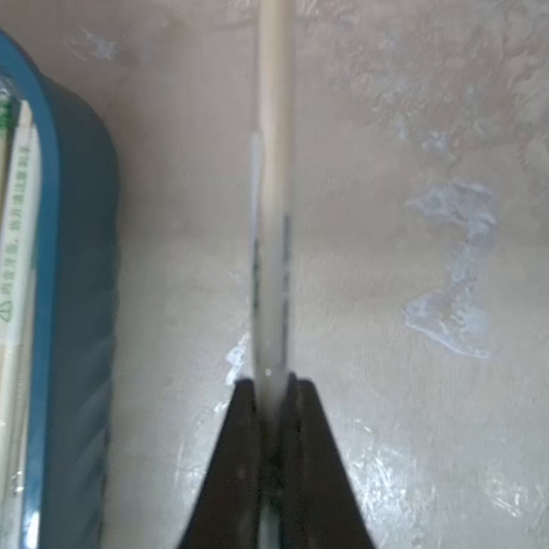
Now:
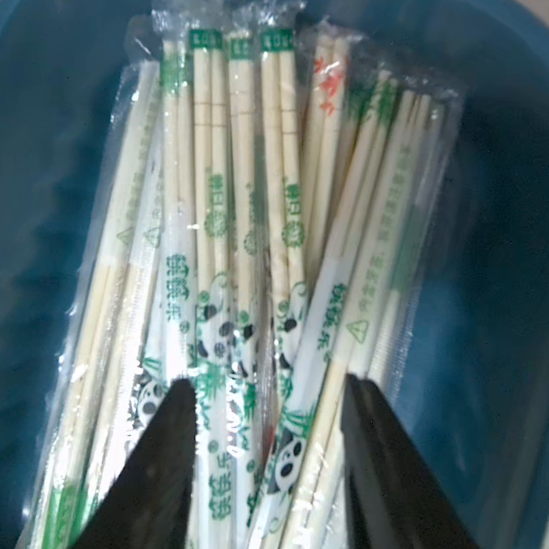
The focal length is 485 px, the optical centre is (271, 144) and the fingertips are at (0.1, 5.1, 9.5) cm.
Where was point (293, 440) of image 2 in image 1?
out of view
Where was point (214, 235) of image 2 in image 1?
out of view
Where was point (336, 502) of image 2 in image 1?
[12, 466]
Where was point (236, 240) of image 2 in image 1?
out of view
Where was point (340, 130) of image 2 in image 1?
out of view
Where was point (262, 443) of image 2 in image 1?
out of view
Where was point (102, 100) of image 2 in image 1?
out of view
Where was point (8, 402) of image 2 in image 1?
out of view
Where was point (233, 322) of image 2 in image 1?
out of view
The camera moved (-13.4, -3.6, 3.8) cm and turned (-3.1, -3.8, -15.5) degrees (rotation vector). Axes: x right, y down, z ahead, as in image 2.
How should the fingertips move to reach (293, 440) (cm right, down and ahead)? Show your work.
Same point in image 1: out of view, so can't triangulate
Estimated depth ≈ 15.8 cm
Right of the camera ≈ 0.7 cm
Down from the camera ≈ 9.0 cm
From the fingertips = (right, down, depth) - fingertips = (0.7, 9.0, 15.8) - (0.1, 5.1, 9.5) = (0.6, 3.9, 6.3) cm
If I closed now, would that point be between the fingertips? no
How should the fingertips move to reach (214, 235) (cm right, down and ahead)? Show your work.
Same point in image 1: out of view, so can't triangulate
Estimated depth ≈ 16.8 cm
Right of the camera ≈ -2.0 cm
Down from the camera ≈ 2.9 cm
From the fingertips = (right, down, depth) - fingertips = (-2.0, 2.9, 16.8) - (0.1, 5.1, 9.5) = (-2.1, -2.2, 7.3) cm
If I closed now, would that point be between the fingertips? no
